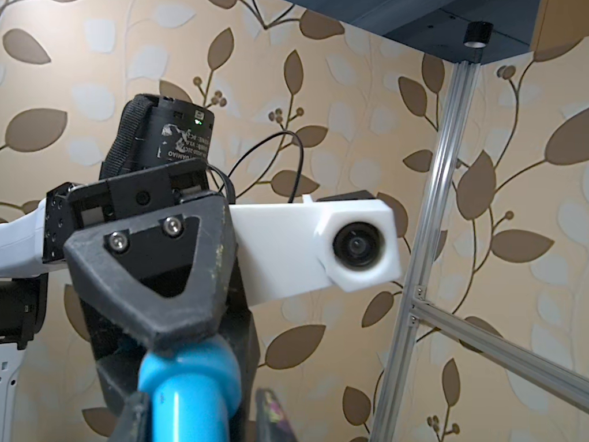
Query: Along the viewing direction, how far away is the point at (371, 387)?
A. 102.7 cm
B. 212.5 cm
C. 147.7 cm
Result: A
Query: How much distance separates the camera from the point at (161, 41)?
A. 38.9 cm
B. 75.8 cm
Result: B
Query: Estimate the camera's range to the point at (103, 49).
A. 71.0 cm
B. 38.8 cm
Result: A
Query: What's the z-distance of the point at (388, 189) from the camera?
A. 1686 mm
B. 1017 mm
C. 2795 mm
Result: B
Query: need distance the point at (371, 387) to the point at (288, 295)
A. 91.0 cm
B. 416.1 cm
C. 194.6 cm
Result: A
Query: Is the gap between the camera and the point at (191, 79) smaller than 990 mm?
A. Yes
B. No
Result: A
